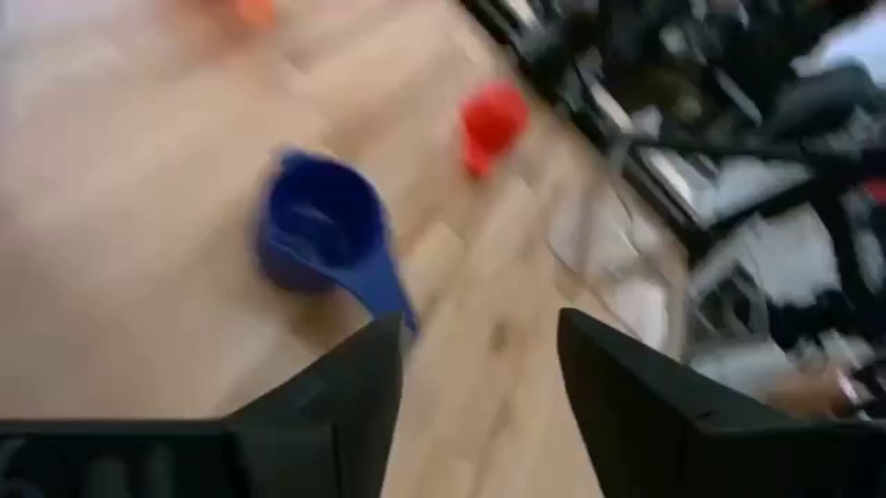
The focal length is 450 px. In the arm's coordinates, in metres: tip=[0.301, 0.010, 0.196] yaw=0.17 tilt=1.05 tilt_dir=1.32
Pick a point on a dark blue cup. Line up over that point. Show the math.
Dark blue cup: pixel (324, 251)
Where the gripper would land: (254, 449)
Gap right in the image ≈ 0.014 m
Gap up in the image ≈ 0.128 m
Image right, in the arm's axes = (cos(yaw), sin(yaw)) = (cos(0.17), sin(0.17)) = (0.986, 0.169)
Image up, in the arm's axes = (-sin(yaw), cos(yaw)) = (-0.169, 0.986)
Move = gap right × image right + gap up × image up = 0.014 × (0.986, 0.169) + 0.128 × (-0.169, 0.986) = (-0.008, 0.129) m
Target = tip + move = (0.301, 0.010) + (-0.008, 0.129) = (0.293, 0.139) m
Distance to move = √((-0.008)² + 0.129²) = 0.129 m
Lined up before moving (within 0.02 m)? 0.129 ≥ 0.02, so no
